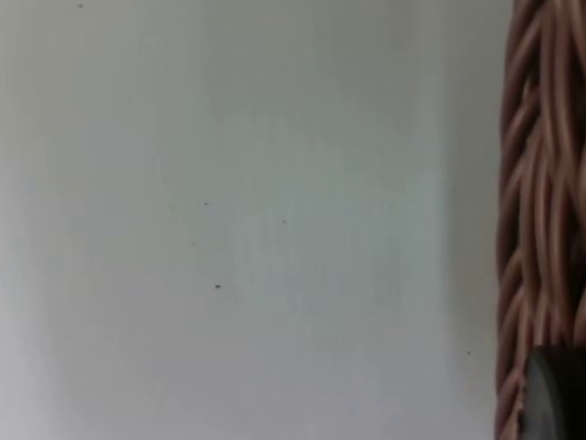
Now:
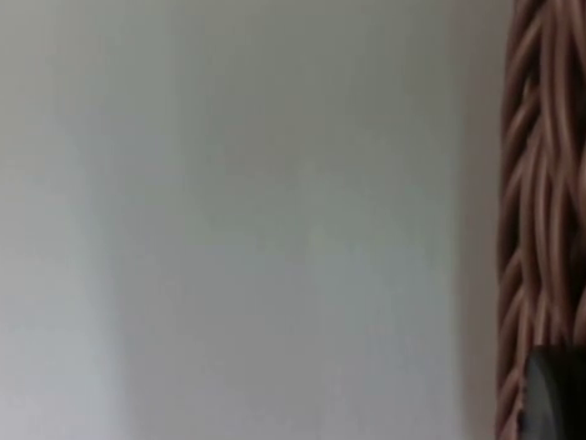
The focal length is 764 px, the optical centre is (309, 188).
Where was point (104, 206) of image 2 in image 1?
out of view
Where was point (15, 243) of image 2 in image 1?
out of view
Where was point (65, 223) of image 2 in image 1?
out of view
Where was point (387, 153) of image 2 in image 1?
out of view
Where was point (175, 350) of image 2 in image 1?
out of view
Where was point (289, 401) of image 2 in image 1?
out of view
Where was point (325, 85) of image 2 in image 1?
out of view
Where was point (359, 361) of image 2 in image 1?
out of view
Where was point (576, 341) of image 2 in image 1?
on the gripper
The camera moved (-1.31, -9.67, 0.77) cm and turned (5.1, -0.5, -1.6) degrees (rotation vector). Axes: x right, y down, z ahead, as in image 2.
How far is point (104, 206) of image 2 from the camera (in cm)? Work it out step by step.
Match in image 1: out of view, so can't triangulate
Depth ≈ 18.3 cm
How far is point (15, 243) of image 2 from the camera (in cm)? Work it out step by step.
Match in image 1: out of view, so can't triangulate
Depth ≈ 17.8 cm
